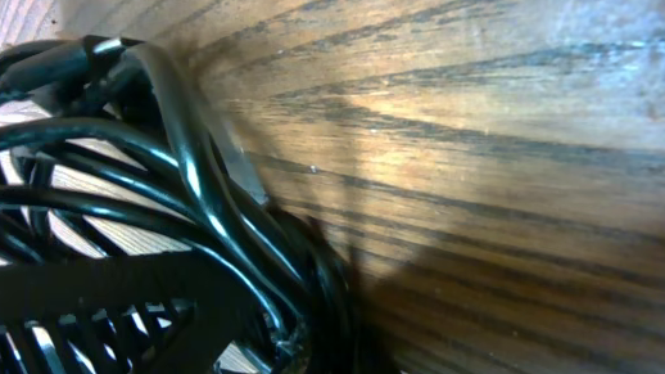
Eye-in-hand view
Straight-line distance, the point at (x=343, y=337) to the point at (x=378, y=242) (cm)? 2.2
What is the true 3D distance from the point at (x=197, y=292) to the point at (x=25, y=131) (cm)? 5.0
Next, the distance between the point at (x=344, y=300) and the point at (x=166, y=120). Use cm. 5.0
